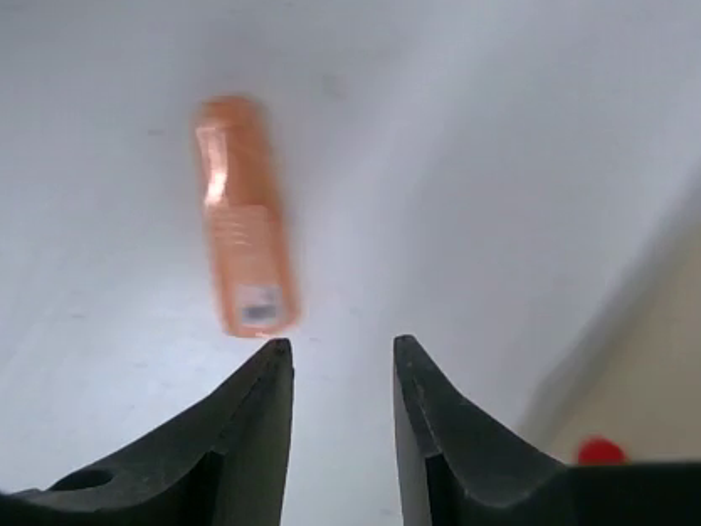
**distance camera the point at (x=237, y=239)
Roughly is fine. Don't use digits.**
Two hundred thirty-two millimetres.

**What's the camera's distance to the point at (x=84, y=263)? Roughly is fine. Don't use digits.**
Two hundred thirty-three millimetres.

**From where this photo was taken, how far away is the point at (x=590, y=47)? Roughly is fine. Don't use digits.**
Two hundred fifty-five millimetres.

**In the actual world, the point at (x=84, y=263) is how far from the point at (x=609, y=197)? Roughly is fine. Don't use digits.**
Two hundred five millimetres.

**In this picture, how far from the camera is the point at (x=407, y=242)? Roughly is fine. Don't use digits.**
Two hundred fifty-seven millimetres.

**I want to know how far the point at (x=69, y=446) is from the point at (x=590, y=47). Roughly is fine. Don't use digits.**
Two hundred forty-nine millimetres.

**Say how far the point at (x=237, y=239) is from the point at (x=674, y=142). Roughly is fine. Don't use digits.**
One hundred eighty-four millimetres.

**Give me the range from the camera to the point at (x=69, y=446). Roughly is fine. Don't use digits.**
Two hundred forty-six millimetres.

